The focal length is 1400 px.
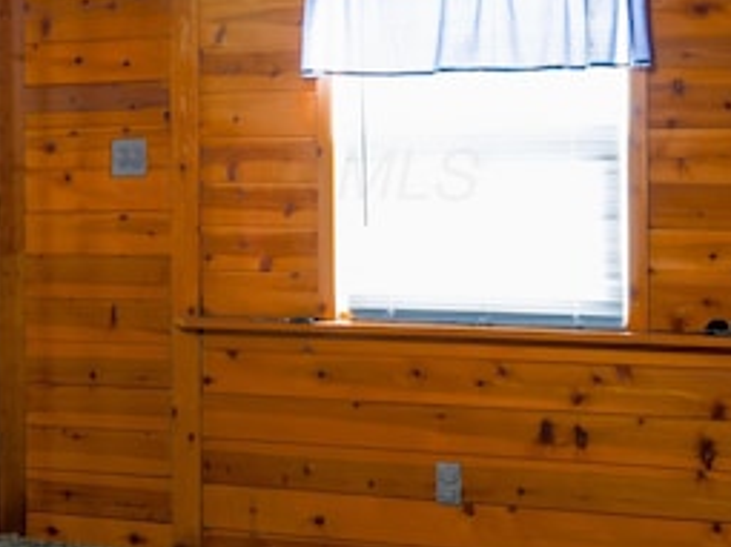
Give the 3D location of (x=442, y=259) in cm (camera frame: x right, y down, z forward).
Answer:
(22, -4, 411)

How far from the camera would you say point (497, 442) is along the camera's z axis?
4.07 meters

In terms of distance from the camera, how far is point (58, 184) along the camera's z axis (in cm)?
444

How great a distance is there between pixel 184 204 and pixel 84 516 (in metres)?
1.06

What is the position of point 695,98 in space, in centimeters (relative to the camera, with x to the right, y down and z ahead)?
(90, -48, 385)

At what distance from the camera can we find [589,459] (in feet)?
13.1

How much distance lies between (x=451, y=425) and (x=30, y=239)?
4.89ft

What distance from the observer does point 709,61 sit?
383cm

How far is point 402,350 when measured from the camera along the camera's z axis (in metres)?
4.13

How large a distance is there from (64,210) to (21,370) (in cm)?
54

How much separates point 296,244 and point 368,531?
875 mm

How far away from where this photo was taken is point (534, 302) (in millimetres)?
4036

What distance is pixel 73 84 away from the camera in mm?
4403

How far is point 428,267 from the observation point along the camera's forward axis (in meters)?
4.13

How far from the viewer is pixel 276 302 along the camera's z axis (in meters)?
4.26

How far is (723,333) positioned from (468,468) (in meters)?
0.82

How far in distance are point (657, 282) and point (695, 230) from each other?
0.57ft

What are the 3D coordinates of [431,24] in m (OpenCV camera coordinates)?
(0.19, -0.72, 3.99)
